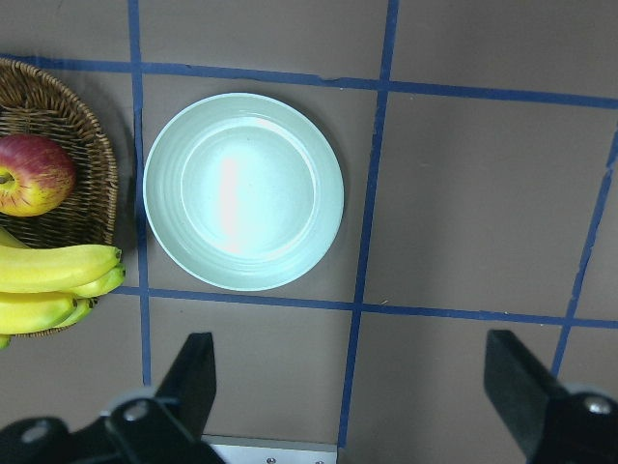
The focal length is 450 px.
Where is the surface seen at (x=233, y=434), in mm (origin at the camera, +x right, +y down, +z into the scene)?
(-104, 253, 560)

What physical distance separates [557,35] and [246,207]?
0.34 meters

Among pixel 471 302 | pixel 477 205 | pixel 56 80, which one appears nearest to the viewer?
pixel 56 80

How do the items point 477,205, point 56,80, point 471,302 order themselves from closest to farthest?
point 56,80 < point 477,205 < point 471,302

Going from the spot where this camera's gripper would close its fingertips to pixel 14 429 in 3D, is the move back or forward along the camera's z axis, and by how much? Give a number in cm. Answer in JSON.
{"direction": "back", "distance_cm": 6.6}

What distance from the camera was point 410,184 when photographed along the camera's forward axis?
1.520 ft

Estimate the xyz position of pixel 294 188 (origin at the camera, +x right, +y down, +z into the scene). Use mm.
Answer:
(-23, -42, 458)

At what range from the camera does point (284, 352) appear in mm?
524

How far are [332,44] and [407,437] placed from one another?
0.46m

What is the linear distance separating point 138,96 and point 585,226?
476 millimetres

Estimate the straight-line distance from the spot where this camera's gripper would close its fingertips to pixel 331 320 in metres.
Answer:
0.36

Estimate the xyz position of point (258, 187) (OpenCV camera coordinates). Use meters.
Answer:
(-0.059, -0.044, 0.458)

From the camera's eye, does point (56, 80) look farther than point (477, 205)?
No

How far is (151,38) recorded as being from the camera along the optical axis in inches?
16.74

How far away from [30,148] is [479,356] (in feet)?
1.66

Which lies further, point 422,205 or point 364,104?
point 422,205

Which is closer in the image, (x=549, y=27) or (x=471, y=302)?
(x=549, y=27)

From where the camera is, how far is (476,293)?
0.50 metres

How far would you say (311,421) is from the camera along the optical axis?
0.55 m

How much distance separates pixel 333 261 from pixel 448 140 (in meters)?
0.17

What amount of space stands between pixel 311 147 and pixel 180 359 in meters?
0.34

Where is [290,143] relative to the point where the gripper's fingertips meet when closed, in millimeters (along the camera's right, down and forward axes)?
(-38, -124, 284)

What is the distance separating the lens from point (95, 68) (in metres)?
0.43

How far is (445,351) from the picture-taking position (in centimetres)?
52.1

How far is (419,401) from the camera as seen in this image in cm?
54.2

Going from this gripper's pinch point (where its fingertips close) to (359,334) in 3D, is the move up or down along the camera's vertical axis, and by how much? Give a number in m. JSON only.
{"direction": "down", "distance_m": 0.080}

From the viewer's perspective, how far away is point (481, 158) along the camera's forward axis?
45.4cm
